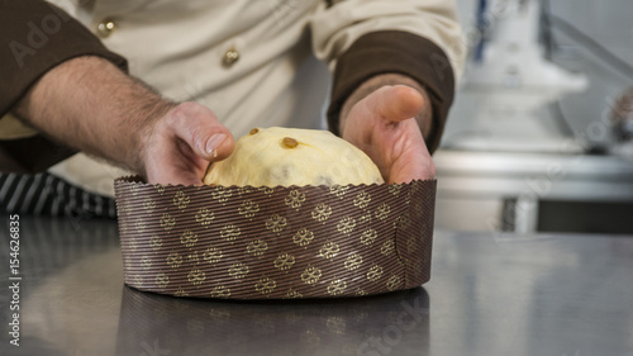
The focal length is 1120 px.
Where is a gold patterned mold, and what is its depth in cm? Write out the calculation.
Pixel: (275, 238)
Opposite edges: (120, 238), (429, 238)
Span in the image = 429 - 120 = 309 px
Real span ~ 21.4 cm
Depth = focal length * real span / span in the image = 1120 * 21.4 / 309 = 77.6 cm
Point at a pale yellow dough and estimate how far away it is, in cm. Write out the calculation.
Pixel: (293, 160)
Opposite edges: (212, 164), (371, 161)
Span in the image = sqrt((371 - 212)**2 + (164 - 161)**2) = 159 px
Real span ~ 12.0 cm
Depth = focal length * real span / span in the image = 1120 * 12.0 / 159 = 84.5 cm
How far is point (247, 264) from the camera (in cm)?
76.6
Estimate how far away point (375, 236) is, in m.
0.782
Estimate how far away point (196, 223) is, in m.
0.766
